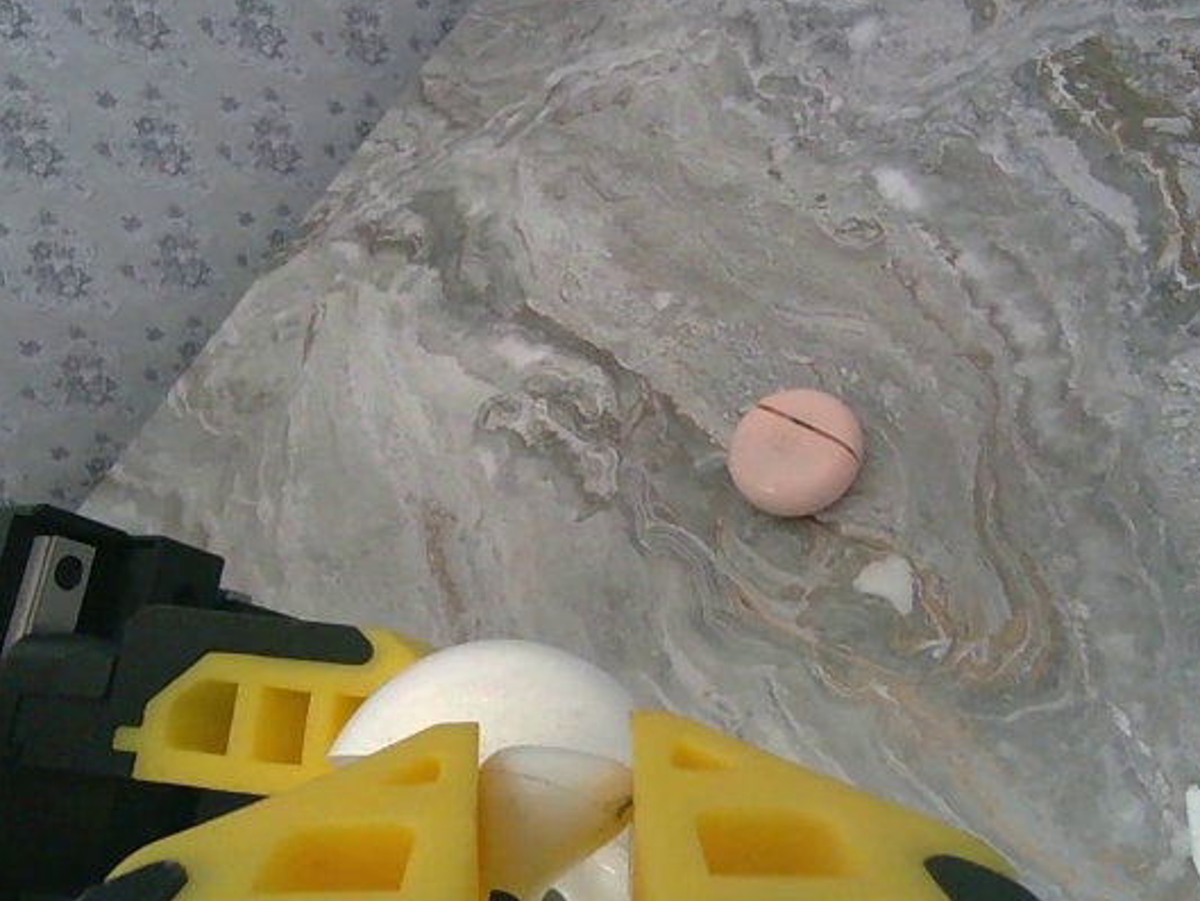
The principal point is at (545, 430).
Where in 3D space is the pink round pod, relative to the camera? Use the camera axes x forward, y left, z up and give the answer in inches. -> (12.7, -3.6, -0.3)
